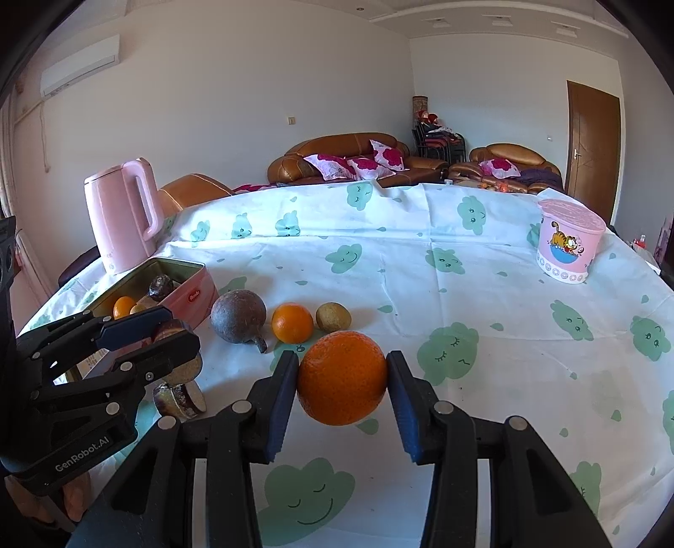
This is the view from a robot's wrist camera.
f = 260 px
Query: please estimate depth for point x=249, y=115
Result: Close to 1988 millimeters.
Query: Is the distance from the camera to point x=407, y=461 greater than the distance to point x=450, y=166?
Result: No.
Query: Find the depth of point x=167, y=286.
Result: Its depth is about 281 millimeters.
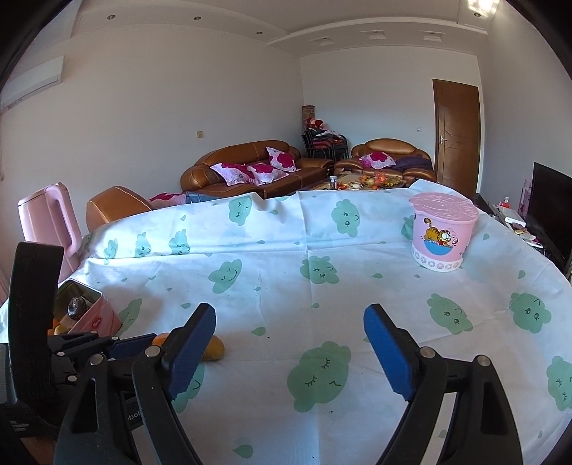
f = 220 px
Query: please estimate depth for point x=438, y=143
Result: Close to 2845 millimeters.
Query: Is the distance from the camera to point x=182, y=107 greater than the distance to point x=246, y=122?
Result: No.
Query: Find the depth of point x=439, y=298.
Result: Its depth is about 206 millimeters.
